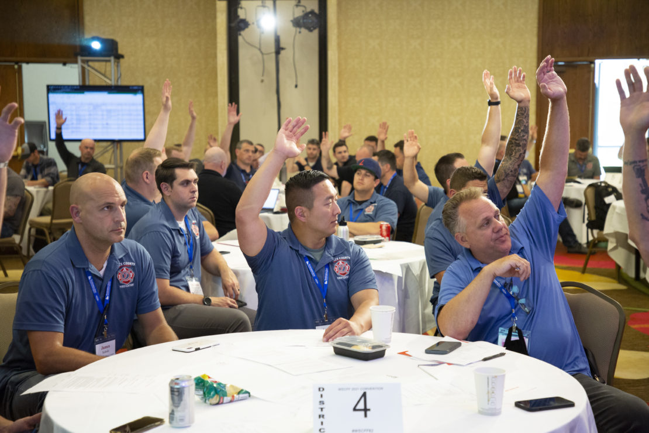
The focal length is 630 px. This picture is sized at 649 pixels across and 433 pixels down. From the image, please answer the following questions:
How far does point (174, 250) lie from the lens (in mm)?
3480

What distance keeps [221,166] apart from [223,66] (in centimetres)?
453

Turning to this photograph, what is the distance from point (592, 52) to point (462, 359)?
35.0 ft

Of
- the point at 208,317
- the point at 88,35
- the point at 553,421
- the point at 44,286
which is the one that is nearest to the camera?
the point at 553,421

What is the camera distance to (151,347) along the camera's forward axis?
222cm

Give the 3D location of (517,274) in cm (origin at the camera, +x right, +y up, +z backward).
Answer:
(70, -21, -229)

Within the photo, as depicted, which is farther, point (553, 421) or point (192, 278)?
point (192, 278)

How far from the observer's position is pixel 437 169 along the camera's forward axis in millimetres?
4168

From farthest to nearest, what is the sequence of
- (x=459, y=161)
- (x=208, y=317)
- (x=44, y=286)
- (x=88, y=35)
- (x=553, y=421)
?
(x=88, y=35) > (x=459, y=161) > (x=208, y=317) > (x=44, y=286) > (x=553, y=421)

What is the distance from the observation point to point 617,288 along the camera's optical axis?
6.48 meters

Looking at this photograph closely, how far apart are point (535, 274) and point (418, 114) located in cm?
915

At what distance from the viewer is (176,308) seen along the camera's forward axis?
11.1ft

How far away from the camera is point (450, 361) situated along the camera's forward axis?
6.40 feet

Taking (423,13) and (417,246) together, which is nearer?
(417,246)

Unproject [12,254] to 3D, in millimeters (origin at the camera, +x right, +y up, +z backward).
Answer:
(-4359, -527, -8805)

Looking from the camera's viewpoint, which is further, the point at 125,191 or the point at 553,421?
the point at 125,191

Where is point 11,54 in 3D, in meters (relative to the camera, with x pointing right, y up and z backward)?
(-5.52, 2.85, -11.11)

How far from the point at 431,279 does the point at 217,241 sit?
5.31ft

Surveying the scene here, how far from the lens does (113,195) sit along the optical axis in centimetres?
263

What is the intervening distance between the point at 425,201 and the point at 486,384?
10.8 ft

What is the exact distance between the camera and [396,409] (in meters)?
1.42

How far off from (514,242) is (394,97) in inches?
358

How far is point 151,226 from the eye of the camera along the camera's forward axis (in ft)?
11.2
